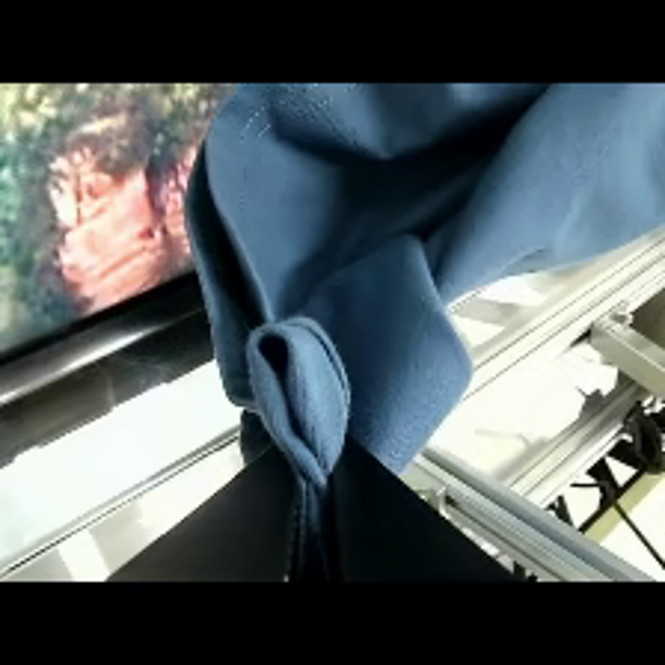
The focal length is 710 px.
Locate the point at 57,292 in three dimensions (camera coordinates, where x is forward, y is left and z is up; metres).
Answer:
(0.218, 0.077, 0.016)

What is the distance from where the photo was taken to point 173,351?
25.5cm

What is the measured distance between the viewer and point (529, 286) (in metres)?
0.400

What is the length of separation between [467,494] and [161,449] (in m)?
0.139

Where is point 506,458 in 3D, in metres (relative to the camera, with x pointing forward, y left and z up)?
(0.460, -0.127, -0.074)

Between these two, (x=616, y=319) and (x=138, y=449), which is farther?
(x=616, y=319)

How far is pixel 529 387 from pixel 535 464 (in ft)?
0.271

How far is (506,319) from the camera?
0.397 meters

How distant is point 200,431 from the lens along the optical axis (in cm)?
28.1

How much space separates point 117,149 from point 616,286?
0.350 m

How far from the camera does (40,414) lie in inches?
9.11

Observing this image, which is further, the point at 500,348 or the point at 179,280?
the point at 500,348

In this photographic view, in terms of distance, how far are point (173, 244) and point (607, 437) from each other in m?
0.421

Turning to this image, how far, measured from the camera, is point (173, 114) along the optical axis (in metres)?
0.219

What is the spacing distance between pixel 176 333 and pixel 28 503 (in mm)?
76

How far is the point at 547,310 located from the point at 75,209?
298 millimetres

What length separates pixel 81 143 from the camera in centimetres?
20.4

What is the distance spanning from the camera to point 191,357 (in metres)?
0.261

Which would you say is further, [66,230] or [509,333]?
[509,333]

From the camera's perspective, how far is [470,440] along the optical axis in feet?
1.364

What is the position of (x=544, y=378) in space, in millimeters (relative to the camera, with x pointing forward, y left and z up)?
(439, -145, -21)
